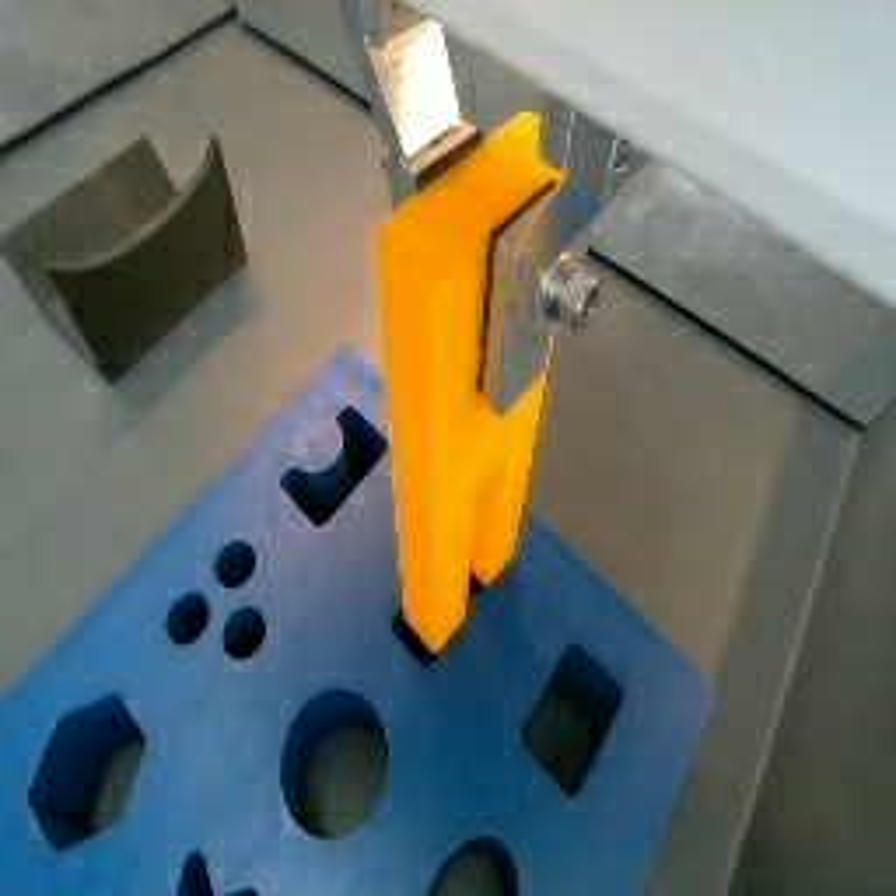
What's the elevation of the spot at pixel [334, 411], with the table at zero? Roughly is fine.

49 millimeters

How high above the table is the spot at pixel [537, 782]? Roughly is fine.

49 millimeters

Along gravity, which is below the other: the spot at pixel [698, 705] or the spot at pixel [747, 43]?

The spot at pixel [698, 705]

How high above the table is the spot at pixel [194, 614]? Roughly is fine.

37 millimeters

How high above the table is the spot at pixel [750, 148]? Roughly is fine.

246 millimeters

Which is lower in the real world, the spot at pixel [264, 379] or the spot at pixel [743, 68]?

The spot at pixel [264, 379]

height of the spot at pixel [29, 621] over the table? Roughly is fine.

0 millimeters

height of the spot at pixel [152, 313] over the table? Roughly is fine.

18 millimeters

